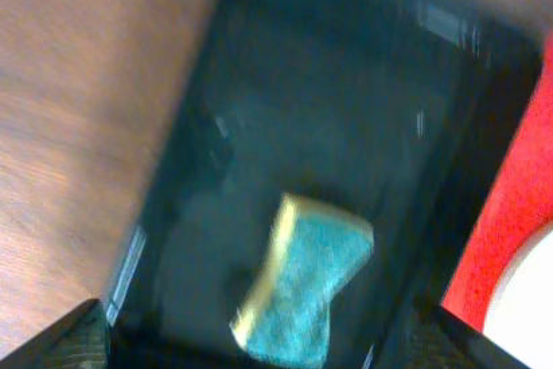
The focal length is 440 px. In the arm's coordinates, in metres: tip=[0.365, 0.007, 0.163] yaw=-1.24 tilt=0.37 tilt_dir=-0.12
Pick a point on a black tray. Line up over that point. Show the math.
Black tray: at (361, 89)
Spot straight below the gripper: (209, 187)
Error right in the image ≈ 0.093 m
Error up in the image ≈ 0.059 m
Image right, in the arm's axes = (cos(yaw), sin(yaw)) = (cos(-1.24), sin(-1.24)) = (0.325, -0.946)
Image up, in the arm's axes = (-sin(yaw), cos(yaw)) = (0.946, 0.325)
Move = error right × image right + error up × image up = 0.093 × (0.325, -0.946) + 0.059 × (0.946, 0.325) = (0.086, -0.069) m
Goal = tip + move = (0.365, 0.007) + (0.086, -0.069) = (0.451, -0.062) m
Length of the move = √(0.086² + (-0.069)²) = 0.110 m
Lined up before the move (within 0.02 m)? 0.110 ≥ 0.02, so no
